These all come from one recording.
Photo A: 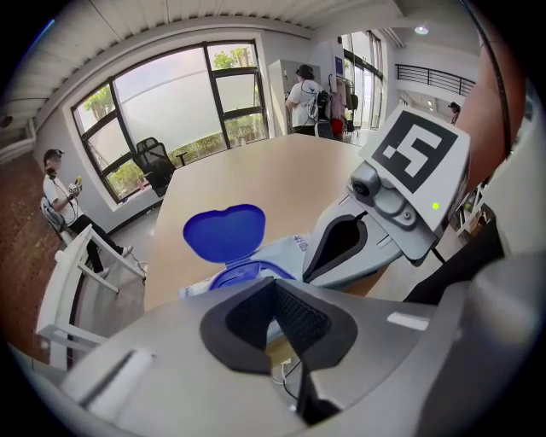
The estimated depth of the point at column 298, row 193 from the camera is 349 mm.
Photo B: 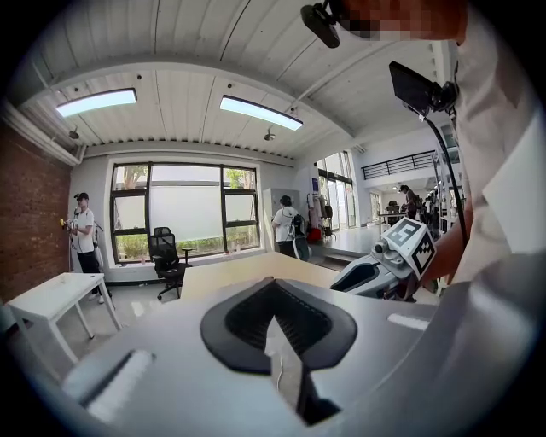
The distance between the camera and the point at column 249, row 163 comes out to 3427 mm.
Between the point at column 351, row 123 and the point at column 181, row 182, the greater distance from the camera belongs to the point at column 181, row 182.
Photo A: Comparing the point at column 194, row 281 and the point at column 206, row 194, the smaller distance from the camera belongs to the point at column 194, row 281.
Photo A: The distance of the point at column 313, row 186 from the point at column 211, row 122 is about 2954 mm.
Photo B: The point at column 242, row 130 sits 2380 mm from the camera.
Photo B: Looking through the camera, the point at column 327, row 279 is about 808 mm away.
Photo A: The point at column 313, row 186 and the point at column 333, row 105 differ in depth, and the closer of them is the point at column 313, row 186.
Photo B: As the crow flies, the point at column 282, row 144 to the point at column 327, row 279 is 3241 mm.
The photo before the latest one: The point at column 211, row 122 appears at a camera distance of 2211 mm.
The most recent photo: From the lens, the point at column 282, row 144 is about 3097 mm away.
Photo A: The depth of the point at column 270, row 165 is 522 mm.
